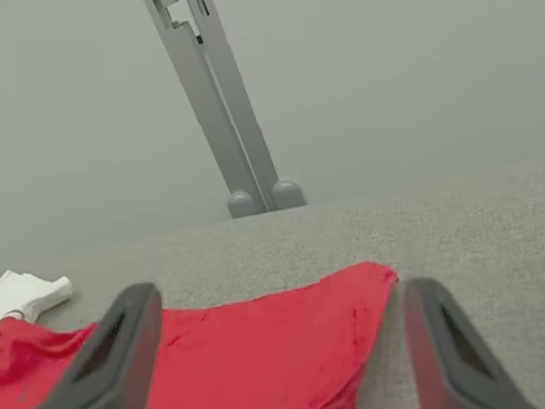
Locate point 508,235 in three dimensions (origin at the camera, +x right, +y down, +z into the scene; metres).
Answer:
(0.133, 0.018, 0.346)

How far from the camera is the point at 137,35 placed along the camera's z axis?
763 mm

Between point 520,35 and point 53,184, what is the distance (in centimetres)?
65.2

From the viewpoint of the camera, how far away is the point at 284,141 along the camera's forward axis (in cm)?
80.2

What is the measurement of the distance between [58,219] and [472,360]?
0.915 m

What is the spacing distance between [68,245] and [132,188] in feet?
0.536

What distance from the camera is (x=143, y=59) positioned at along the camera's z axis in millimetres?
779

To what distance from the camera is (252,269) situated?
1.326 ft

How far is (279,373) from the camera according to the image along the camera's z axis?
11.51 inches

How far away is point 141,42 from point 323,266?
496mm

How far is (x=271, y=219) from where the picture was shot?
47.3 centimetres

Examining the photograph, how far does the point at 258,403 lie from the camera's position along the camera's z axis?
28.3 cm

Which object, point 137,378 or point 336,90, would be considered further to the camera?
point 336,90

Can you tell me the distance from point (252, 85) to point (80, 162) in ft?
0.931

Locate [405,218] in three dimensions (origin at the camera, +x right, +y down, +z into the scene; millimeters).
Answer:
(88, 10, 406)

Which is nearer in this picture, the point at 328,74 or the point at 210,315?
the point at 210,315

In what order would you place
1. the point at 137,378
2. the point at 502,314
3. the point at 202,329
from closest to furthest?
the point at 137,378
the point at 502,314
the point at 202,329

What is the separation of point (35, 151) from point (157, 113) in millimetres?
204

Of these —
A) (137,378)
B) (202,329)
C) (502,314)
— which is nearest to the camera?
(137,378)

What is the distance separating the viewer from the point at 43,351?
37.5 cm

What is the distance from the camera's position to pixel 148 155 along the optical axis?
847mm

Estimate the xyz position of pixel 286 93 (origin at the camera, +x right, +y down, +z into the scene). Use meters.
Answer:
(0.017, -0.136, 0.767)

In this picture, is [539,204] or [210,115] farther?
[210,115]
